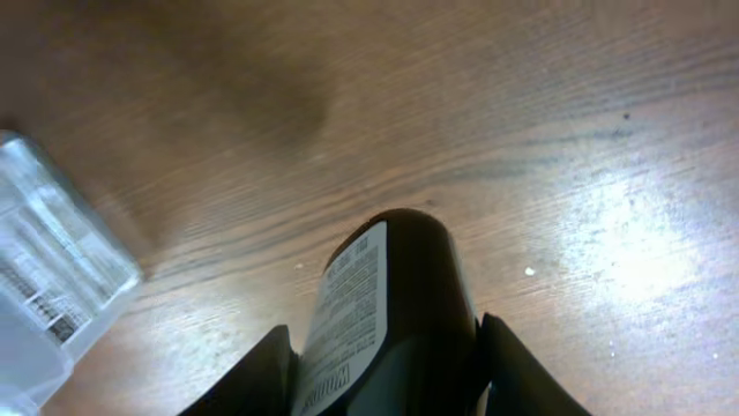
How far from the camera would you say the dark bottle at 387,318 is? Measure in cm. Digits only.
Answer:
8.0
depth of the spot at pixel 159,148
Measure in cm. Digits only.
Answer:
19.6
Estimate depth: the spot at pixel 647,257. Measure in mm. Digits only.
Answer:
200
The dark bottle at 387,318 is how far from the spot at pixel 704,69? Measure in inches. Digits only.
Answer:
7.2
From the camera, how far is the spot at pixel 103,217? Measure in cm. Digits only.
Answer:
21.8
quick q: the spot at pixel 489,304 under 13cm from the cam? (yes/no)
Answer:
No
